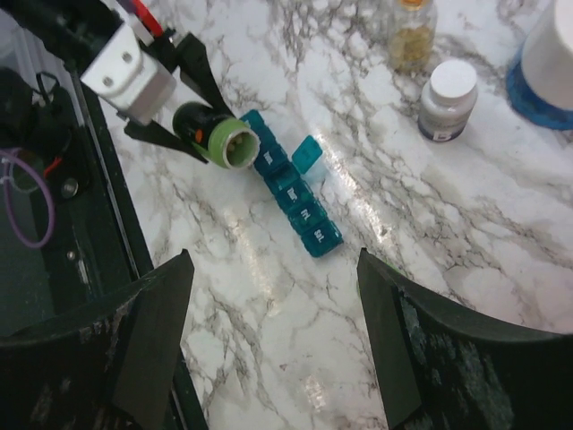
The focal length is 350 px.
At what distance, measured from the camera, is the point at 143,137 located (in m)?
0.300

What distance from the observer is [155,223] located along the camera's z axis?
468 mm

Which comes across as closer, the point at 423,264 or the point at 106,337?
the point at 106,337

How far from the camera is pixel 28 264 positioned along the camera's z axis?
19.99 inches

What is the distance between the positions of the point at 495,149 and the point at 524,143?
28mm

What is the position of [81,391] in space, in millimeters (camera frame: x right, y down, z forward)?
(-41, 34, 68)

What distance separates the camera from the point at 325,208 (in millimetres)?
409

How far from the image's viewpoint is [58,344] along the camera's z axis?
2.44 inches

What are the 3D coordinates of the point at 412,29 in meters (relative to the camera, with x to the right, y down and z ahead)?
(0.126, -0.192, 0.356)

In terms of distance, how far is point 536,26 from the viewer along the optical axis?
1.042 feet

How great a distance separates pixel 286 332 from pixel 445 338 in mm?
338

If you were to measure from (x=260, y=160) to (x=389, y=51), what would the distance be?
19.9 centimetres

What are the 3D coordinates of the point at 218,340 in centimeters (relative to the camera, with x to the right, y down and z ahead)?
(-8.2, 14.4, 40.7)

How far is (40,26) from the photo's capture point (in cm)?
26.9

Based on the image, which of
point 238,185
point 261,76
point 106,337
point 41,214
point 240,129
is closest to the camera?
point 106,337

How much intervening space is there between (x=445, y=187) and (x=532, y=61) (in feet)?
0.453

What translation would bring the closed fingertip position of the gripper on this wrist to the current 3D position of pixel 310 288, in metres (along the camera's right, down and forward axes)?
(0.030, 0.061, 0.243)

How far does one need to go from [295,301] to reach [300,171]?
0.482 ft

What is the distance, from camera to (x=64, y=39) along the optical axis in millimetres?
275

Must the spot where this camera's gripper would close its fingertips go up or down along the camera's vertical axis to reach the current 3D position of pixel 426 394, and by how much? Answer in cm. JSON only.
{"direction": "down", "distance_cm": 2.0}

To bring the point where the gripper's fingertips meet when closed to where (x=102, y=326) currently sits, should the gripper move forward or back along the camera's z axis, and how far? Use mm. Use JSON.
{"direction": "back", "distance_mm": 72}

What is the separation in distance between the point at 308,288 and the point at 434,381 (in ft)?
1.060

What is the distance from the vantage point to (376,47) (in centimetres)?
43.9

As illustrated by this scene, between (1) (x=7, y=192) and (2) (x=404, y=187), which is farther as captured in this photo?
(1) (x=7, y=192)

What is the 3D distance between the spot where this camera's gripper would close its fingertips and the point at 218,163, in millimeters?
213

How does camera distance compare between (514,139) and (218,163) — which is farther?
(514,139)

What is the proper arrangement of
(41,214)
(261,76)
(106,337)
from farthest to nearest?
(41,214) → (261,76) → (106,337)
